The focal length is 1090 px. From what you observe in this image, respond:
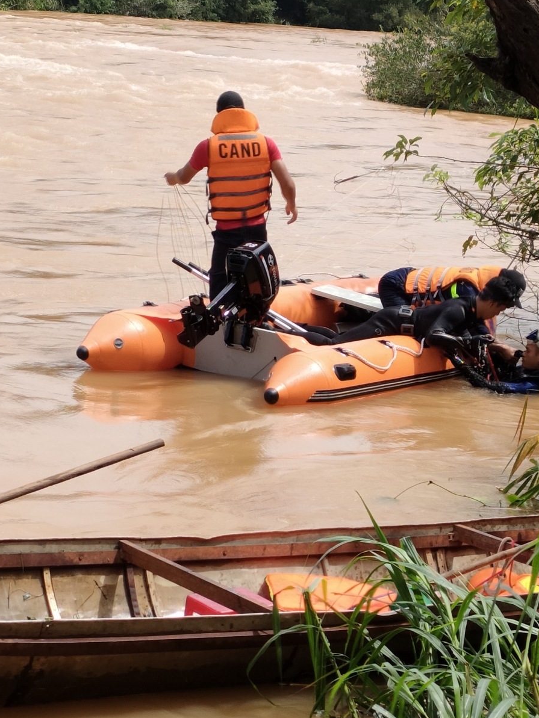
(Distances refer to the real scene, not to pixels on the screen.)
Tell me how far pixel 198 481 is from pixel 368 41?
36.4 m

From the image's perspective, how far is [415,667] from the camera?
10.5 ft

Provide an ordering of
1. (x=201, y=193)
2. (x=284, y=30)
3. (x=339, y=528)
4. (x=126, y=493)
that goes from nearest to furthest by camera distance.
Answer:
(x=339, y=528), (x=126, y=493), (x=201, y=193), (x=284, y=30)

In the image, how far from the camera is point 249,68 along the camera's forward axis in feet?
92.2

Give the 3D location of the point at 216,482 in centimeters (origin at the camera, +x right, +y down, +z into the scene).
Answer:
(-30, 71, 620)

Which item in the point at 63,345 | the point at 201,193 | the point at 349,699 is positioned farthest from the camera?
the point at 201,193

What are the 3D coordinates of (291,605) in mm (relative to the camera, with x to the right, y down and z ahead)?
(80, 887, 3879)

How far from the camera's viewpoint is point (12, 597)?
3.83 m

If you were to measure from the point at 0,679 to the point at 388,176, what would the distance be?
53.5 feet

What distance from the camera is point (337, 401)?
299 inches

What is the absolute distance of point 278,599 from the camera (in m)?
3.91

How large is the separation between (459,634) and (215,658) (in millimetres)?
828

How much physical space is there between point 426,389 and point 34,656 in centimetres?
522

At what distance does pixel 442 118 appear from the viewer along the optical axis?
25.4 metres

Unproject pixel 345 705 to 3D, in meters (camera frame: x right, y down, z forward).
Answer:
(0.26, 1.17, 3.63)

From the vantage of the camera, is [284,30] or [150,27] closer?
[150,27]

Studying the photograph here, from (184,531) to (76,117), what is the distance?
1618cm

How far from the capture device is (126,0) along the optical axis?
42890mm

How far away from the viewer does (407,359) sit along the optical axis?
7.95 metres

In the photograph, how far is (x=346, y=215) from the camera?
15.4 metres

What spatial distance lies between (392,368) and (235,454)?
169 centimetres

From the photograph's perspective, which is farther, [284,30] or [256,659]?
[284,30]

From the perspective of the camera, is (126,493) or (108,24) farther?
(108,24)
